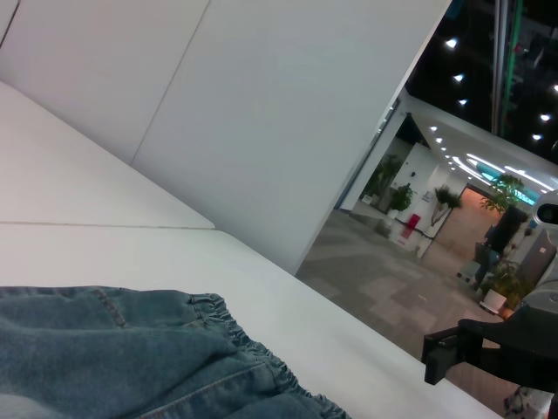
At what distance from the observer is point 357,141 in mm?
873

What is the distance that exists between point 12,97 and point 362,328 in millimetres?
784

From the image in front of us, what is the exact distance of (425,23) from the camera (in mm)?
849

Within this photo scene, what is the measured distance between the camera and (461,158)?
510.8 centimetres

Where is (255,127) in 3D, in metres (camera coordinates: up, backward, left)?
(0.148, -0.937, 0.031)

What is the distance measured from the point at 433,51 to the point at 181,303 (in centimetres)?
465.8

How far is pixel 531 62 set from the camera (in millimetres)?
4067

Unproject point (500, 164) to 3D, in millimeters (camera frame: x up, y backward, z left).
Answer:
(445, -5026, -2125)

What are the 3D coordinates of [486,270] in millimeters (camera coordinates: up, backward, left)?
(-527, -4842, -1931)

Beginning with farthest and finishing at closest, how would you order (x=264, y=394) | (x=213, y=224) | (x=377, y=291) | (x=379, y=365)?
(x=377, y=291)
(x=213, y=224)
(x=379, y=365)
(x=264, y=394)

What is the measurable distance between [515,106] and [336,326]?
187.57 inches

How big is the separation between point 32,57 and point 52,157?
0.440 m

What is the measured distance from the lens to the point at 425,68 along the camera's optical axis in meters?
4.988

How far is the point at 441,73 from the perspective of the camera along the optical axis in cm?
496.2

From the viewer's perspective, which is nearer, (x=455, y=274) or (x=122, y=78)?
(x=122, y=78)

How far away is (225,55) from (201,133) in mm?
147

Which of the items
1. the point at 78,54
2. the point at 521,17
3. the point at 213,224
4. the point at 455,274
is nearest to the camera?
the point at 213,224

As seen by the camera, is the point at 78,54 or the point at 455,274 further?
the point at 455,274

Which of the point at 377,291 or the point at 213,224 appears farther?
the point at 377,291

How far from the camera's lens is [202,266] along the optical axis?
2.170 feet

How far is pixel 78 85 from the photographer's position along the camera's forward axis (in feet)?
3.507

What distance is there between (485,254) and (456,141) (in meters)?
1.105

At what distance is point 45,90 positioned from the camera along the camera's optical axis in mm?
1095
